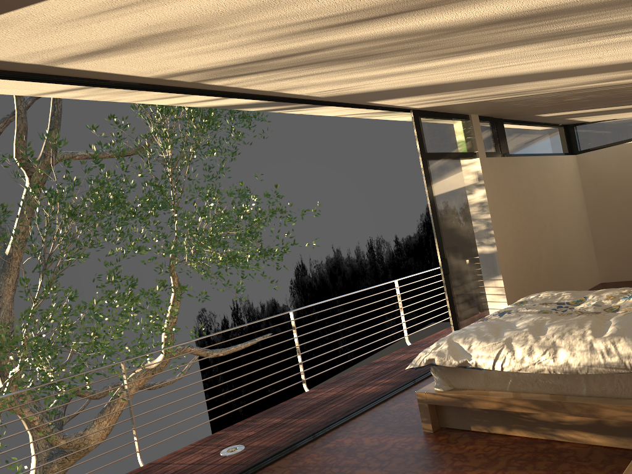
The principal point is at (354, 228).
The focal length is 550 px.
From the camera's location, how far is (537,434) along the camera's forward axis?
3.16 metres

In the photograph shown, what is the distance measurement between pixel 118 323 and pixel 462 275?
163 inches

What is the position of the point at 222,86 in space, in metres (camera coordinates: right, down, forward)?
(-0.85, -0.92, 3.54)

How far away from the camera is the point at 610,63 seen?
364cm

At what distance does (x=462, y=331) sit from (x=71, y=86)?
288 centimetres

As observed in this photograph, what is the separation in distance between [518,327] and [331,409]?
1.76m

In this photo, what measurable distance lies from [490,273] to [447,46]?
141 inches

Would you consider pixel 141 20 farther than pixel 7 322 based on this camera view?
No

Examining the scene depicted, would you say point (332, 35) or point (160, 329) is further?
point (160, 329)

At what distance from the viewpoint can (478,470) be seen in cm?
292

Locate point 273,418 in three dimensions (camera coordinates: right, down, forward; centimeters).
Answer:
(-67, 156, 448)

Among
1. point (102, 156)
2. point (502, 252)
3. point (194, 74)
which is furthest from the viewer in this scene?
point (102, 156)

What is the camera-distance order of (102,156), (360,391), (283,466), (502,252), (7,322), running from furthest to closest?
(102,156)
(7,322)
(502,252)
(360,391)
(283,466)

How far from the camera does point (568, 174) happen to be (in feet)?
26.2

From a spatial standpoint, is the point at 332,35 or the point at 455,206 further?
the point at 455,206

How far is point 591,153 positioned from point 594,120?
483 millimetres

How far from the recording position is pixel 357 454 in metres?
3.43

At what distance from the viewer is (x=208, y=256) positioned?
743cm

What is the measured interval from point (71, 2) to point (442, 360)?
2.74 meters

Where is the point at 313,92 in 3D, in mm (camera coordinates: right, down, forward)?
(-298, -996, 3979)

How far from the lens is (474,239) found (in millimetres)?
5835

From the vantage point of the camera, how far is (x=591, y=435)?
9.67 feet

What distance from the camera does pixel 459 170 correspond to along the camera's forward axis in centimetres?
582
